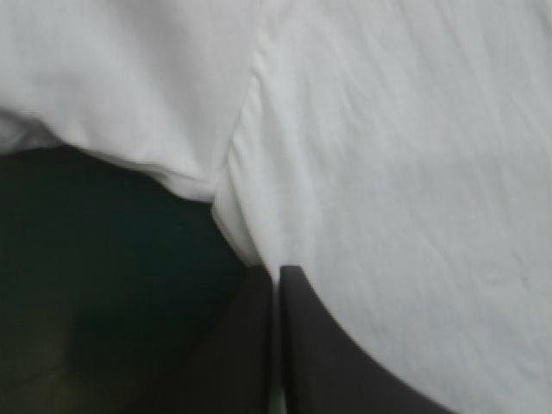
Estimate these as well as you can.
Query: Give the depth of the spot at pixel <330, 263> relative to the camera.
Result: Approximately 0.125 metres.
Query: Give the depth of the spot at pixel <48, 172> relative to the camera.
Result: Approximately 0.120 metres.
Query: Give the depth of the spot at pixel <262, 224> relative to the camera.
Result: Approximately 0.122 metres.
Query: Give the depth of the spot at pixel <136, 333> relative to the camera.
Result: Approximately 0.118 metres.
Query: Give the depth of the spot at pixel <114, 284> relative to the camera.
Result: Approximately 0.118 metres.
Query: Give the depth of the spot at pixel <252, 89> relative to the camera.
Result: Approximately 0.128 metres.
